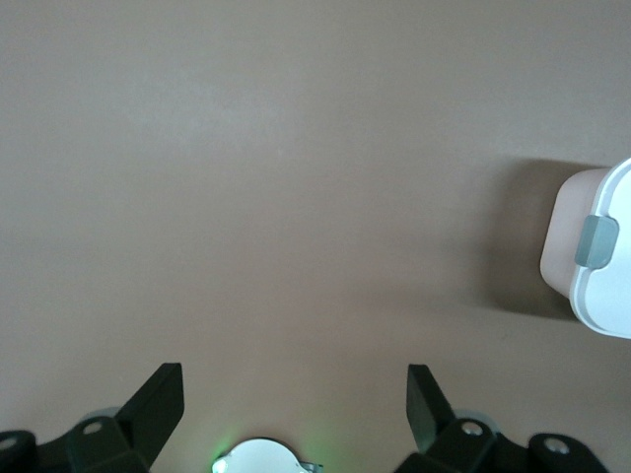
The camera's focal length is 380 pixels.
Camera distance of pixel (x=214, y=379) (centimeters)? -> Somewhere near 69.6 cm.
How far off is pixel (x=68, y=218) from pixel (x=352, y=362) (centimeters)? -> Looks like 55.3 cm.
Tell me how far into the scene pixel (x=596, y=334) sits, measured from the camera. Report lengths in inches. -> The depth is 25.8 in.
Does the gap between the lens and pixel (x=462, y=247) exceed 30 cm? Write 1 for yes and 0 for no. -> 1
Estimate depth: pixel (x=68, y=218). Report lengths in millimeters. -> Close to 650 mm.
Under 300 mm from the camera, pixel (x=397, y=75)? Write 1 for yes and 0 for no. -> 0
